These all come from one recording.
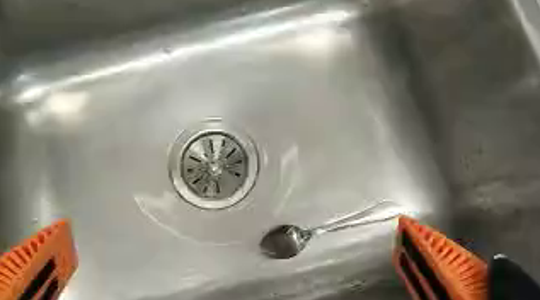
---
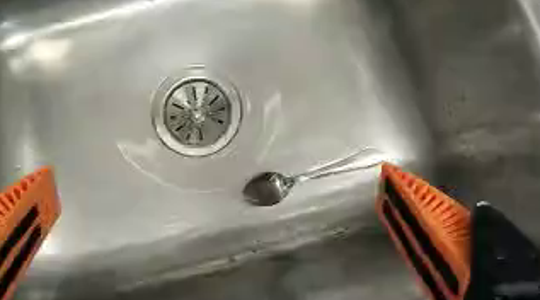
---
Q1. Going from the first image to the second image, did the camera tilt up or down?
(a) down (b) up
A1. (a) down

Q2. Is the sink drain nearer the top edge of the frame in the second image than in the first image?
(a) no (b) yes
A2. (b) yes

